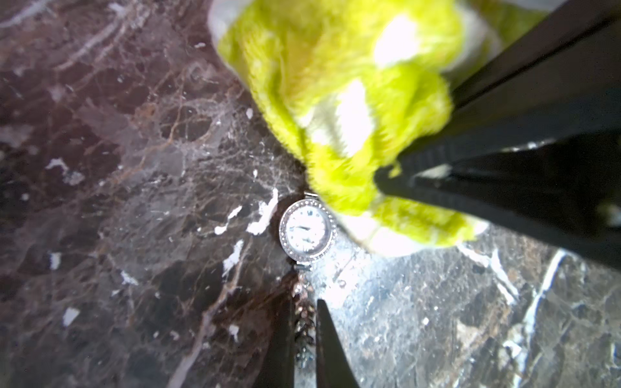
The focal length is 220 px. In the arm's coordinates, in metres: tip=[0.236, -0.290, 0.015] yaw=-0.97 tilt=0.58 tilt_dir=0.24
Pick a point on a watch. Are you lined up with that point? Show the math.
Watch: at (307, 229)
Going straight down, the gripper lands at: (304, 308)
Offset right in the picture ≈ 0.001 m
Offset up in the picture ≈ 0.033 m
Picture right, in the arm's axes = (cos(yaw), sin(yaw)) = (cos(-0.97), sin(-0.97)) = (0.565, -0.825)
Picture up, in the arm's axes = (-sin(yaw), cos(yaw)) = (0.825, 0.565)
Move = offset right × picture right + offset up × picture up = 0.001 × (0.565, -0.825) + 0.033 × (0.825, 0.565) = (0.028, 0.018) m
Target = tip + move = (0.236, -0.290) + (0.028, 0.018) = (0.264, -0.272) m
Distance to move = √(0.028² + 0.018²) = 0.033 m
Lined up (within 0.02 m)? 0.033 ≥ 0.02, so no
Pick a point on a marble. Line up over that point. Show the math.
Marble: at (139, 147)
Going straight down, the gripper lands at: (304, 308)
Offset right in the picture ≈ -0.068 m
Offset up in the picture ≈ 0.066 m
Picture right, in the arm's axes = (cos(yaw), sin(yaw)) = (cos(-0.97), sin(-0.97)) = (0.565, -0.825)
Picture up, in the arm's axes = (-sin(yaw), cos(yaw)) = (0.825, 0.565)
Move = offset right × picture right + offset up × picture up = -0.068 × (0.565, -0.825) + 0.066 × (0.825, 0.565) = (0.016, 0.093) m
Target = tip + move = (0.236, -0.290) + (0.016, 0.093) = (0.252, -0.197) m
Distance to move = √(0.016² + 0.093²) = 0.094 m
Lined up before the move (within 0.02 m)? 0.094 ≥ 0.02, so no
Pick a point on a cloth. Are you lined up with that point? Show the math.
Cloth: at (348, 70)
Going straight down, the gripper lands at: (304, 308)
Offset right in the picture ≈ 0.002 m
Offset up in the picture ≈ 0.077 m
Picture right, in the arm's axes = (cos(yaw), sin(yaw)) = (cos(-0.97), sin(-0.97)) = (0.565, -0.825)
Picture up, in the arm's axes = (-sin(yaw), cos(yaw)) = (0.825, 0.565)
Move = offset right × picture right + offset up × picture up = 0.002 × (0.565, -0.825) + 0.077 × (0.825, 0.565) = (0.065, 0.042) m
Target = tip + move = (0.236, -0.290) + (0.065, 0.042) = (0.301, -0.248) m
Distance to move = √(0.065² + 0.042²) = 0.077 m
Lined up (within 0.02 m)? 0.077 ≥ 0.02, so no
